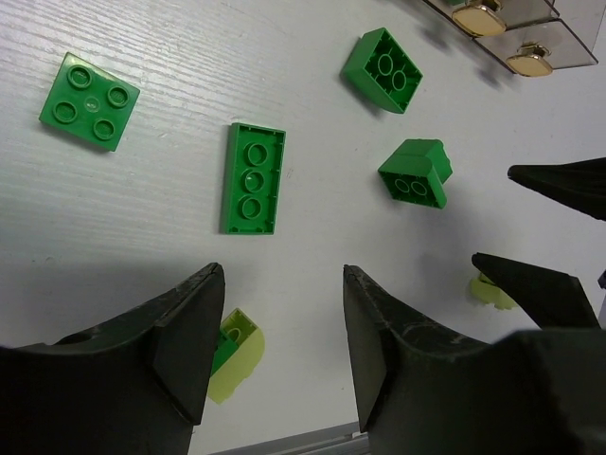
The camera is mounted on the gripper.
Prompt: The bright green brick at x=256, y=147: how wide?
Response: The bright green brick at x=256, y=147: about 3.3 centimetres.

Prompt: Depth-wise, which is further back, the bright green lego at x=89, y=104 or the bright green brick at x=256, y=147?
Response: The bright green brick is the farther one.

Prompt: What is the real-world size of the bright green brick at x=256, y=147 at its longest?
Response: I'd say 6.4 centimetres.

